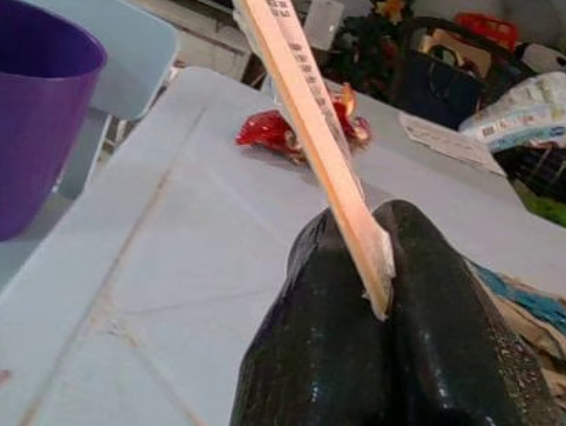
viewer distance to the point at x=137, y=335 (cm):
21.7
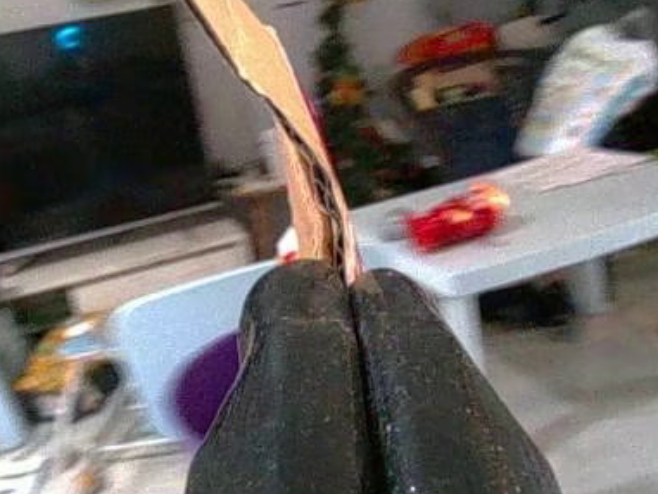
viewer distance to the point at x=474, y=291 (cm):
115.1
